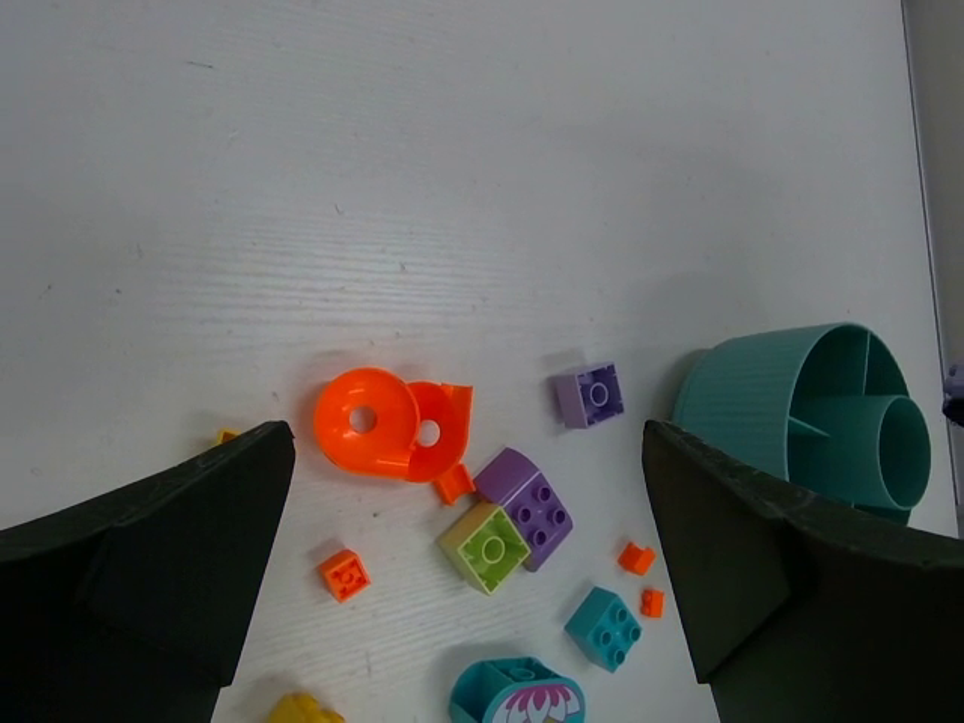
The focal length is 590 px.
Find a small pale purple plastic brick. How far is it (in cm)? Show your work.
Position in the image: (509, 482)
Edges: (496, 459), (554, 551)
Size in pixels = sqrt((554 - 496)^2 + (551 - 459)^2) = 109 px
Physical size ≈ 5.9 cm
Distance from the camera = focal length * physical size / size in pixels = 590 * 5.9 / 109 = 31.9 cm
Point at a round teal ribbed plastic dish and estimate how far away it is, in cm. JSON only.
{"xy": [808, 405], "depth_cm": 35.7}
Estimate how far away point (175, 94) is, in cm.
24.7
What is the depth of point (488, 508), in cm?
29.6
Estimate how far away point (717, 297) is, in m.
0.427
